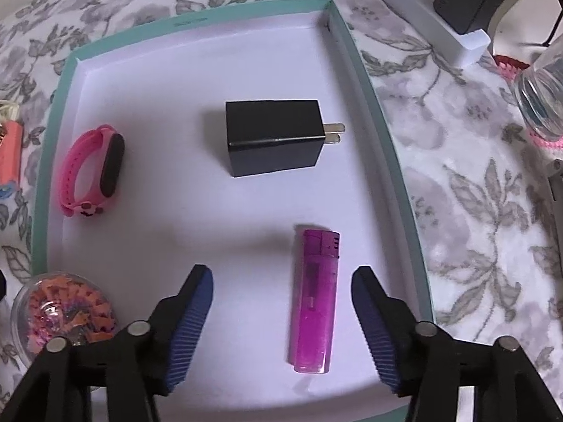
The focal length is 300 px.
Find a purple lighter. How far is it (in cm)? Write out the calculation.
Position in the image: (310, 333)
Endpoints: (298, 299), (335, 303)
Apparent size = sqrt((335 - 298)^2 + (303 - 299)^2) = 37 px
True size: about 2.0 cm
Depth = focal length * true size / apparent size = 300 * 2.0 / 37 = 16.2 cm
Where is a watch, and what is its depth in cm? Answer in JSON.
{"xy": [105, 141], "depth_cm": 17.3}
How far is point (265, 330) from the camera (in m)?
0.156
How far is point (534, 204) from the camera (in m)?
0.178
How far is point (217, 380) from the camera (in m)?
0.146
